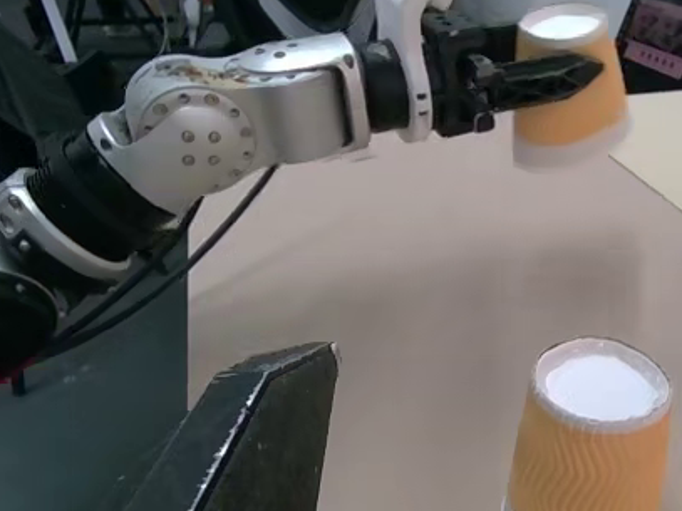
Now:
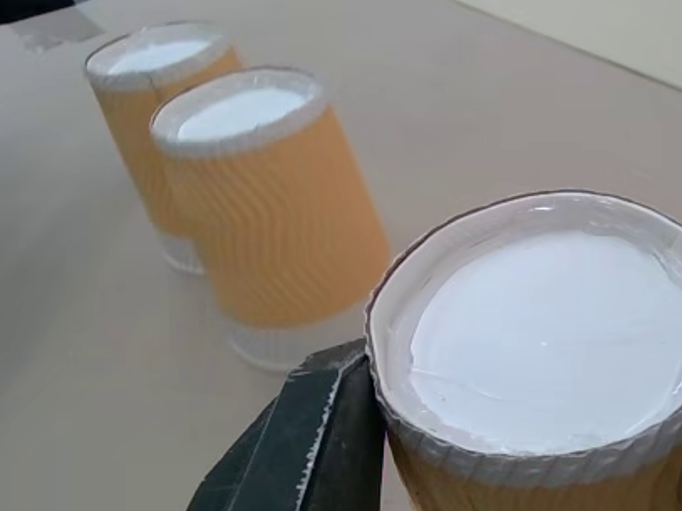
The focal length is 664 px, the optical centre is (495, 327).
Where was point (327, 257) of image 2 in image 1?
[630, 510]
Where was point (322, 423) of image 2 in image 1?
on the gripper
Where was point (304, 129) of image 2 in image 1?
[656, 419]
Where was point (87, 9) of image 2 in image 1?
hidden
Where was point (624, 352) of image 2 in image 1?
out of view
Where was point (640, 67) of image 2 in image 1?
out of view
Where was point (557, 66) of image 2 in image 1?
out of view
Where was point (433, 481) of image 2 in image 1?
on the gripper
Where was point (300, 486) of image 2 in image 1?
on the gripper
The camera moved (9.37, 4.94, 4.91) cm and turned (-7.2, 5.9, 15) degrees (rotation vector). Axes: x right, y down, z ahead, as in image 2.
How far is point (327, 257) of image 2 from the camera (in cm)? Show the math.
Same point in image 1: (630, 510)
Lens distortion: small
With the camera's turn undone = (630, 510) rotated by (7.2, -5.9, -15) degrees = (589, 391)
Parallax in x = 589 - 327 = 262 px
Pixels from centre = 589 - 495 = 94 px
Depth = (focal length × move right - pixels from centre × move ahead) / parallax = (664 × 9.37 - 94 × 4.91) / 262 = (6221.68 - 461.54) / 262 = 5760.14 / 262 = 22.0 cm
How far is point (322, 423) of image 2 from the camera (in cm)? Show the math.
Same point in image 1: it moves with the camera, so can't triangulate
Depth by eye ≈ 7.4 cm
